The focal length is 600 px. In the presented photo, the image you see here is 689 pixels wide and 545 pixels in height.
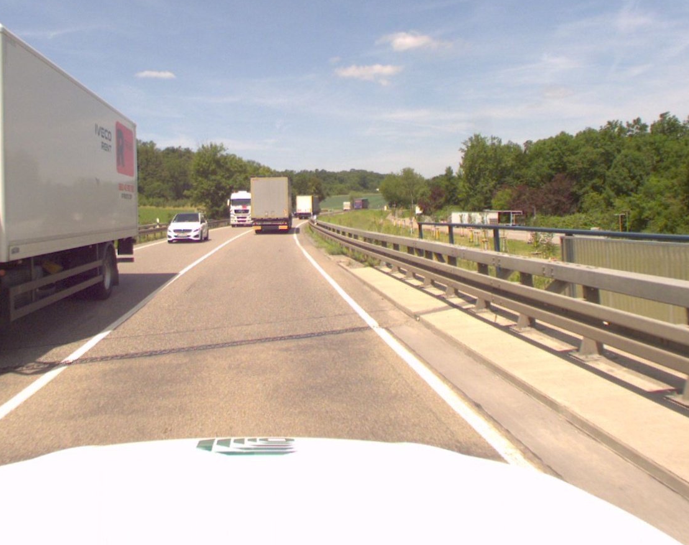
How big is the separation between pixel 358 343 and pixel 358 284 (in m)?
5.62

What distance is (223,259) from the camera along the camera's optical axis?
63.6ft

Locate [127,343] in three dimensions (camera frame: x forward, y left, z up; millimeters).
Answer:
(7074, 2680, -856)

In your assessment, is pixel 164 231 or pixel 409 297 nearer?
pixel 409 297

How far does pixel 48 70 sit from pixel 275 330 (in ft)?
14.7

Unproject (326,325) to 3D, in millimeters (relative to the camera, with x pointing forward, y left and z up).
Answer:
(8443, 333, -697)

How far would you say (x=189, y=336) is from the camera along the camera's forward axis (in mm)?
7542

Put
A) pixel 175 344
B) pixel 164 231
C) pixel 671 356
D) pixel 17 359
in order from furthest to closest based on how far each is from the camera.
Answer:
pixel 164 231 → pixel 175 344 → pixel 17 359 → pixel 671 356

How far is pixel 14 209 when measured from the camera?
21.8ft

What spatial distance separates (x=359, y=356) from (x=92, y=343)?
3.21m

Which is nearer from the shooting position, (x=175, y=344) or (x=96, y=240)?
(x=175, y=344)

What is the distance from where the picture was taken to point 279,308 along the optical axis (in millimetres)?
9777

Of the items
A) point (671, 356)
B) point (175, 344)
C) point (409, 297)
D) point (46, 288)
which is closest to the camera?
point (671, 356)

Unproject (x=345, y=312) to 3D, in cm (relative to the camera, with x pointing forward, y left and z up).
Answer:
(959, 9, -60)

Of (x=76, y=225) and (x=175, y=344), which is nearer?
(x=175, y=344)

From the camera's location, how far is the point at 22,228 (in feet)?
22.1

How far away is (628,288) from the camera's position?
536 centimetres

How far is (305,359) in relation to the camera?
253 inches

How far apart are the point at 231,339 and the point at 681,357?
4.63 metres

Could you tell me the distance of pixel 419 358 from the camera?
21.9 ft

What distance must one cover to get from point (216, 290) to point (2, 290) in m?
5.95

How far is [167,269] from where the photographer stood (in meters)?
15.9

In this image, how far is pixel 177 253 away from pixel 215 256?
236cm
